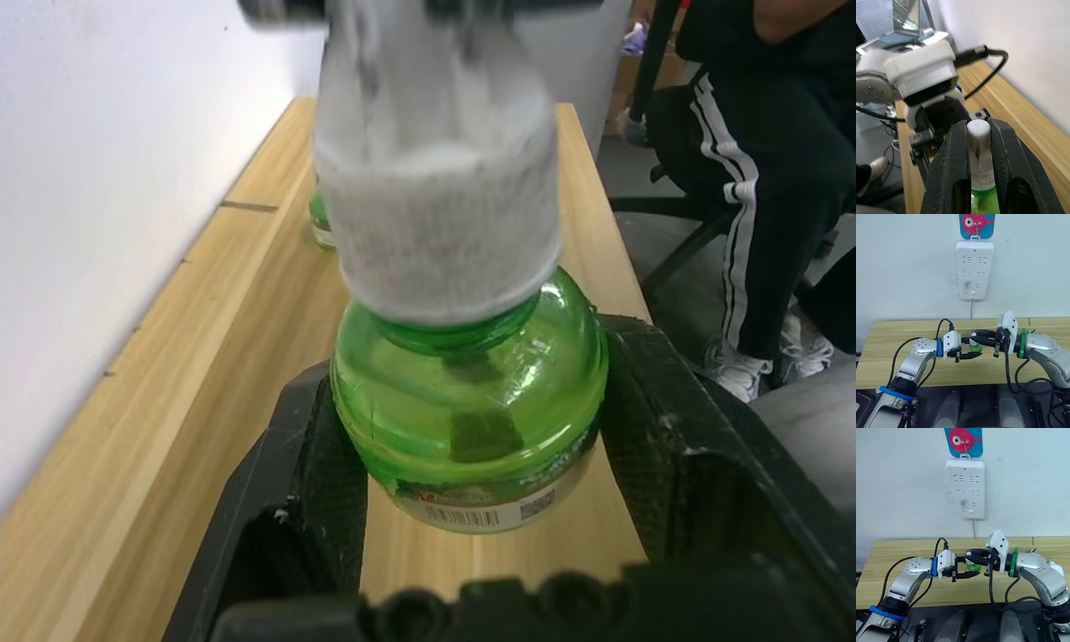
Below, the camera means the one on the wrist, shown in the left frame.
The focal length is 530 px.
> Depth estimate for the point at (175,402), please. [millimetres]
233 millimetres
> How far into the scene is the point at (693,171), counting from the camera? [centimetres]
92.9 centimetres
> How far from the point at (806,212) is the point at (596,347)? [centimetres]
102.0 centimetres
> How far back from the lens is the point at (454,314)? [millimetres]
60 millimetres
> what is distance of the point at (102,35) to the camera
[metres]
0.240 metres
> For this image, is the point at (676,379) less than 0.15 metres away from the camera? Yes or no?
yes
